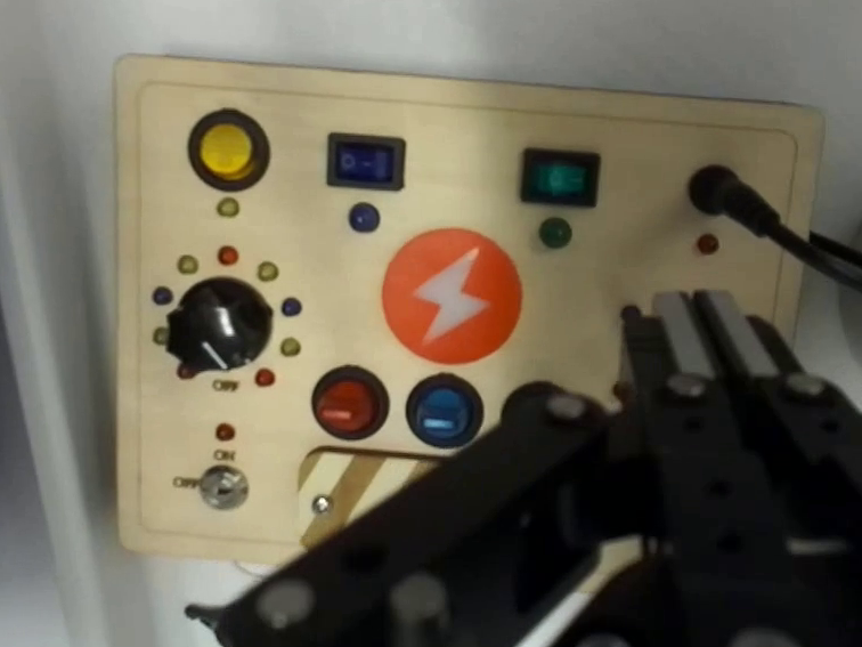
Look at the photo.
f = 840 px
Operator: what depth is the blue rocker at column 366, row 161 at
A. 812 millimetres
B. 532 millimetres
C. 349 millimetres
D. 229 millimetres
Robot: D. 229 millimetres
Operator: How wide does the hand have to open to take the black knob at column 218, row 324?
A. 40 millimetres
B. 27 millimetres
C. 58 millimetres
Robot: B. 27 millimetres
Operator: The wooden board at column 490, row 96 — depth?
A. 58 millimetres
B. 29 millimetres
C. 225 millimetres
D. 114 millimetres
Robot: C. 225 millimetres
